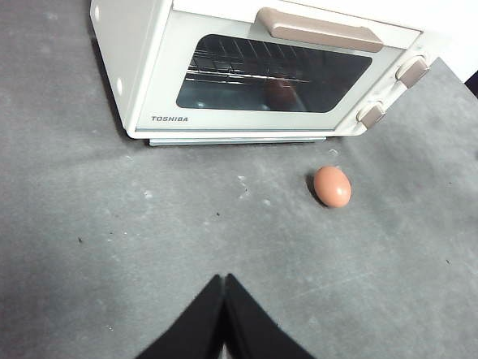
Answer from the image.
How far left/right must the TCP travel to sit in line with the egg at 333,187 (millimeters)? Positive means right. +139
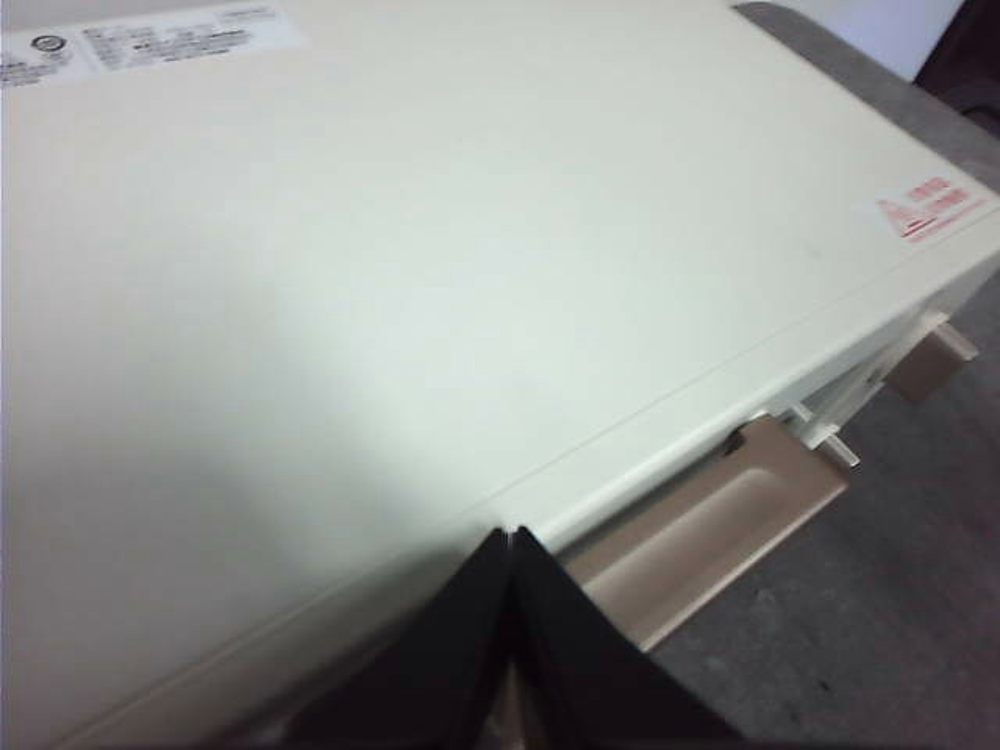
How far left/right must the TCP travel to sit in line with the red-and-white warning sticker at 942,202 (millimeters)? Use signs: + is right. +144
